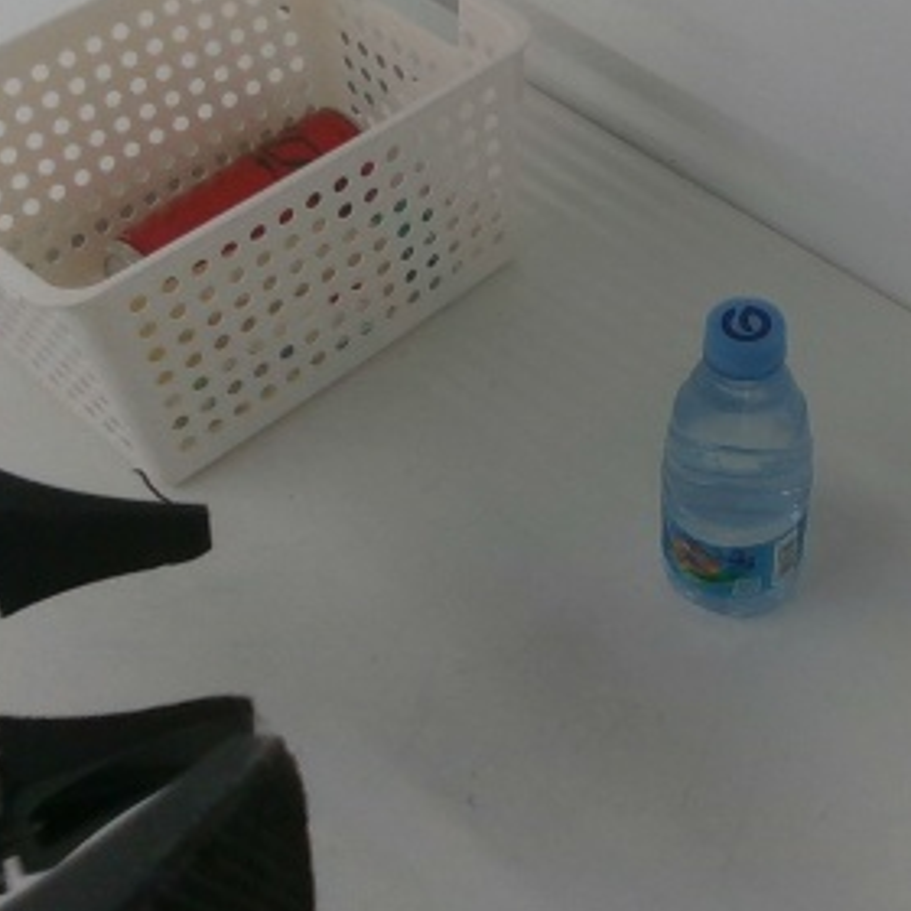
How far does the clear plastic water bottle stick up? It stands 16.3cm high.
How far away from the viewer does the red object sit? The depth is 84.3cm.
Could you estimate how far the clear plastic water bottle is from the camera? 57.9cm, roughly.
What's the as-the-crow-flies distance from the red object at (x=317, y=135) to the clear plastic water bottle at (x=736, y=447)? It comes to 39.2cm.
